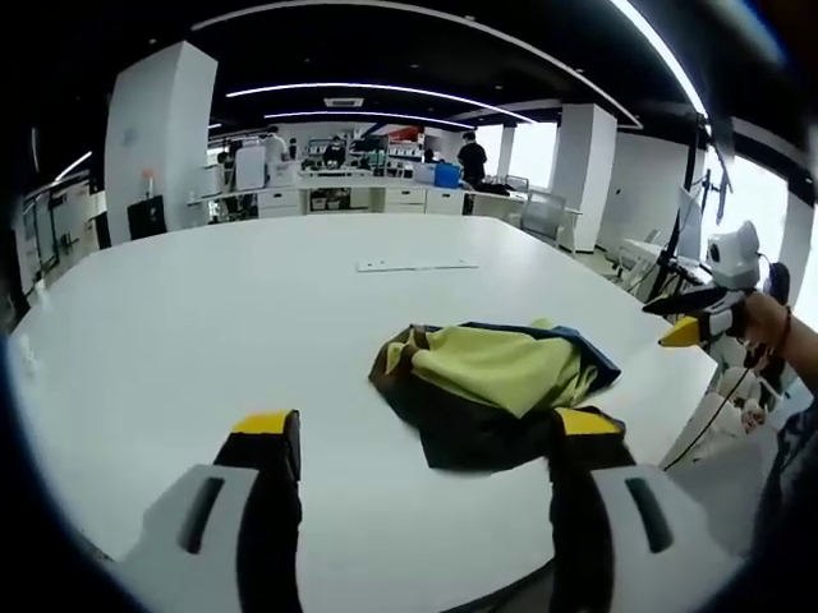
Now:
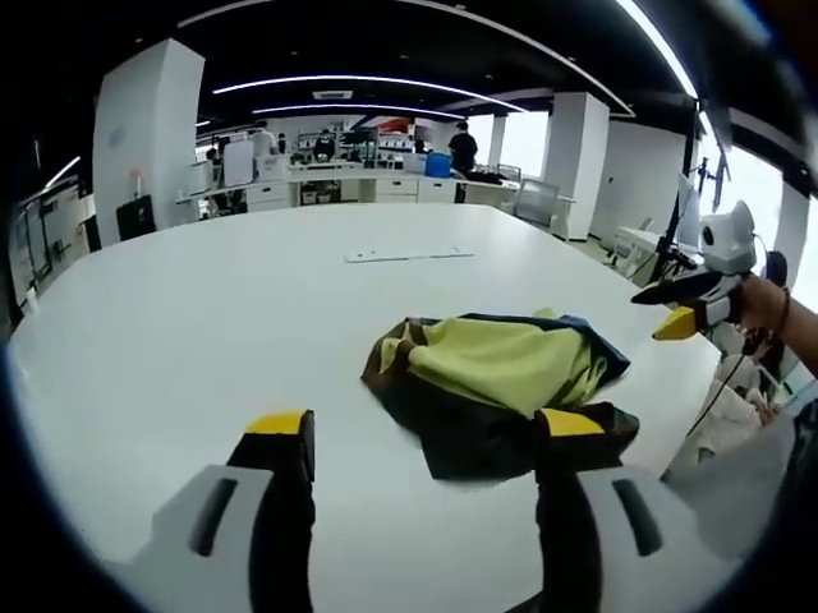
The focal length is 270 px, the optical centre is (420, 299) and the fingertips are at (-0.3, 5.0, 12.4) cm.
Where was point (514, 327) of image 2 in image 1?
[508, 336]
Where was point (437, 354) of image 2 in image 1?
[439, 358]
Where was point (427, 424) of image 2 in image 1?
[426, 420]
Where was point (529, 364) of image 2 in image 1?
[521, 369]
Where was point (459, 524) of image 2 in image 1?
[453, 510]
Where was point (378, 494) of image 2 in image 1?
[380, 481]
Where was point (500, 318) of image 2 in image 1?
[497, 327]
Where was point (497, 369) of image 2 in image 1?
[493, 373]
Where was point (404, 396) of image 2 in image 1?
[407, 395]
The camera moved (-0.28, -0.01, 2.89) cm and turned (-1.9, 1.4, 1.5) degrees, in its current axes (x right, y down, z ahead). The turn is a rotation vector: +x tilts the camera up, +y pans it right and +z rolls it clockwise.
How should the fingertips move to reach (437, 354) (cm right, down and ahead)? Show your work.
In image 1: (439, 358)
Lens distortion: small
Corrected for the turn = (439, 358) rotated by (1.9, -1.4, -1.5) degrees = (434, 348)
Parallax in y = 348 − 354 = -6 px, too small to triangulate
Depth by eye ≈ 26.4 cm
Right of the camera = (x − centre x) × depth / focal length = (437 − 420) × 26.4 / 270 = 1.7 cm
Down from the camera = (y − centre y) × depth / focal length = (354 − 299) × 26.4 / 270 = 5.4 cm
From the fingertips = (right, down, depth) − fingertips = (1.7, 5.4, 26.4) − (-0.3, 5.0, 12.4) = (2.0, 0.4, 14.0) cm
Would closing now pinch that exact spot? no
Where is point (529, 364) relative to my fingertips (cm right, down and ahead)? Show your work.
In image 1: (521, 369)
Lens distortion: small
Corrected for the turn = (521, 369) rotated by (1.9, -1.4, -1.5) degrees = (514, 356)
Parallax in x = 514 − 529 = -15 px
Pixels from centre = 514 − 420 = 94 px
Depth = (focal length × move right − pixels from centre × move ahead) / parallax = (270 × (-0.28) − 94 × 2.89) / (-15) = (-75.6 − 271.66) / (-15) = -347.26 / (-15) = 23.2 cm
Right of the camera ≈ 10.1 cm
Down from the camera ≈ 6.0 cm
From the fingertips = (right, down, depth) − fingertips = (10.1, 6.0, 23.2) − (-0.3, 5.0, 12.4) = (10.4, 1.0, 10.8) cm
Would closing now pinch that exact spot? no
